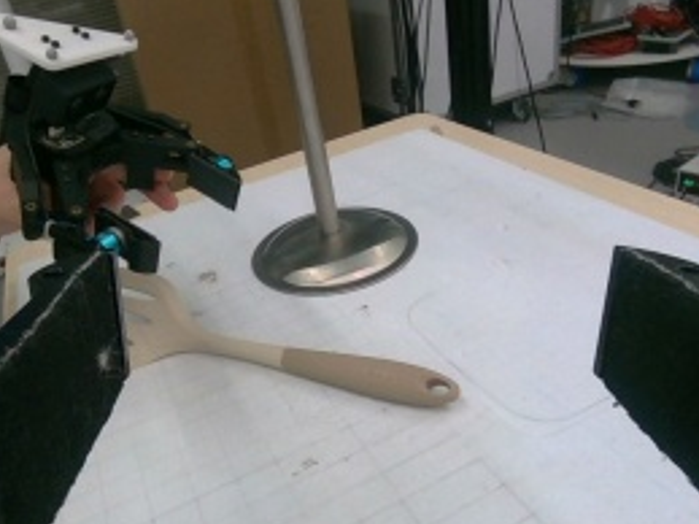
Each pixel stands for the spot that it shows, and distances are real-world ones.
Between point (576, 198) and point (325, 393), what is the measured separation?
0.307 m

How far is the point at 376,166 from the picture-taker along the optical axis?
67.7 cm

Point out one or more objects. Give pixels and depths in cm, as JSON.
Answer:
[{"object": "spatula", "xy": [319, 368], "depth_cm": 37.4}]

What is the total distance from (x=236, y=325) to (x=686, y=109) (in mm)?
2810

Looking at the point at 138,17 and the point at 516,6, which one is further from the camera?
the point at 516,6

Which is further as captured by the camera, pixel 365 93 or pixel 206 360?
pixel 365 93

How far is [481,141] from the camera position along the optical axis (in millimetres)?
704

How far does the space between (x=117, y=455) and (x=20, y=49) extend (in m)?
0.235

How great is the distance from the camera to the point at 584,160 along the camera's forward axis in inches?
94.39

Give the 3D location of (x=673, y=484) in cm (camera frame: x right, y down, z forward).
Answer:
(15.0, 10.4, 28.7)

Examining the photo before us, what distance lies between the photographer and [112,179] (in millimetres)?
358

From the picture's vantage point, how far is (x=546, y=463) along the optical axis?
1.002 feet

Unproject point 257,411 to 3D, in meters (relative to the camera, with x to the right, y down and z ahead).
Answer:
(-0.057, 0.093, 0.362)

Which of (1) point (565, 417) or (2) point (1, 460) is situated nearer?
(2) point (1, 460)

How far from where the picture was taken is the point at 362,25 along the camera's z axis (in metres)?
2.501

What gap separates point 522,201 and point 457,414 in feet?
0.892

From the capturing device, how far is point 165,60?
185.8 centimetres

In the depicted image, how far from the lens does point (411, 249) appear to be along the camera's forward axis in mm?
500
